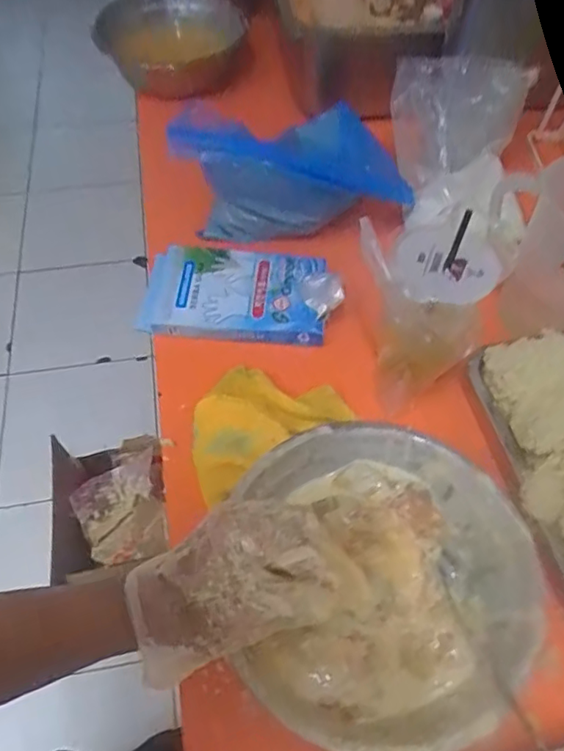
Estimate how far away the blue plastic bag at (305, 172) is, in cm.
64.5
